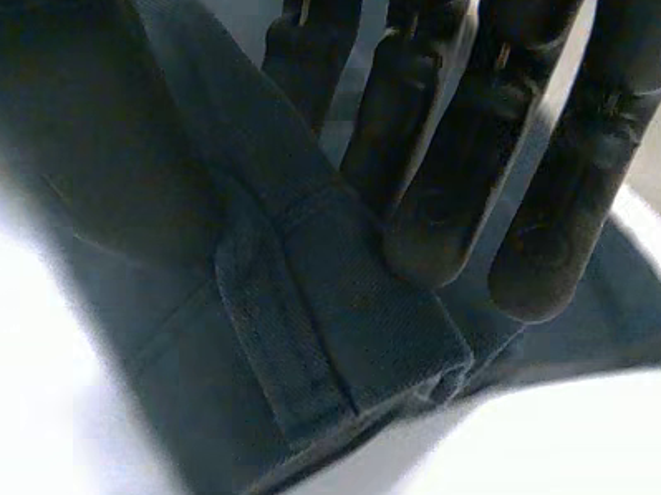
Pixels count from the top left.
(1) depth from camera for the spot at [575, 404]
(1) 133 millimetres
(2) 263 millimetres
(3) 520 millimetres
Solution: (2) 263 millimetres
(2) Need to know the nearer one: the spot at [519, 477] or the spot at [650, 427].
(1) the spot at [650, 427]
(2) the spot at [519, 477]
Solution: (2) the spot at [519, 477]
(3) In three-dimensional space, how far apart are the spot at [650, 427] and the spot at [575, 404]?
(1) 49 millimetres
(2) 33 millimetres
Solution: (1) 49 millimetres
